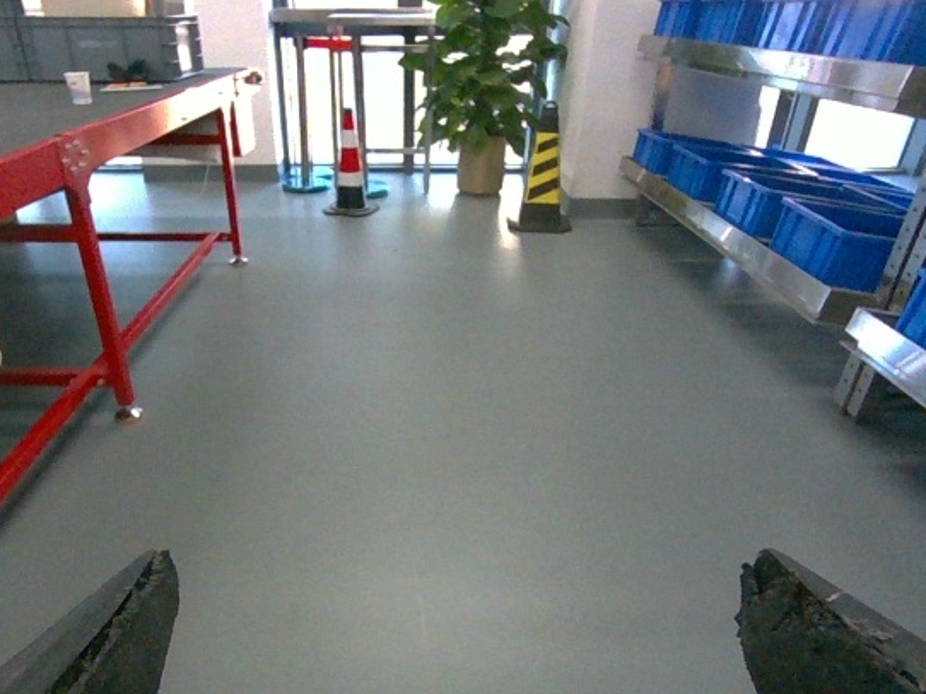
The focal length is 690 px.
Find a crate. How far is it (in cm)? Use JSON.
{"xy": [841, 245], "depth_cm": 193.9}
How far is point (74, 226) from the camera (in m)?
1.710
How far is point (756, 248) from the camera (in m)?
2.327
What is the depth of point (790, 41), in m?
2.210
